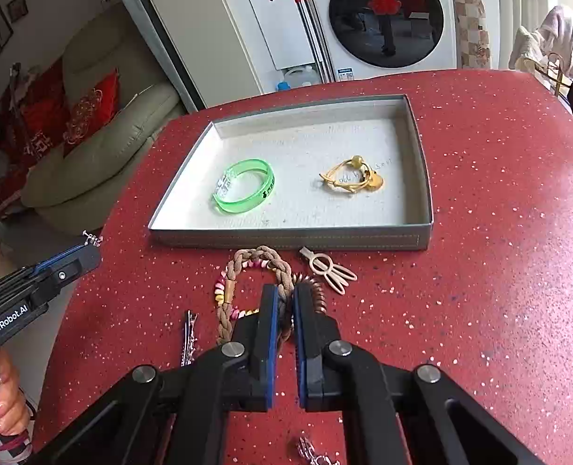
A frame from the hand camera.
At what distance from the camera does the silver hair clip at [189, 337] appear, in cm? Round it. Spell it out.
Twenty-four centimetres

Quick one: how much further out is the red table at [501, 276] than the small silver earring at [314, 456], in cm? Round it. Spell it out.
Three centimetres

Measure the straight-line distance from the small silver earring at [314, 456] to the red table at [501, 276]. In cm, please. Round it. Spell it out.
Twenty centimetres

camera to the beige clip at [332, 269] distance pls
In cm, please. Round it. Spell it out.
Twenty-four centimetres

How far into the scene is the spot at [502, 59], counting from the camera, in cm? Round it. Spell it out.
Eighty centimetres

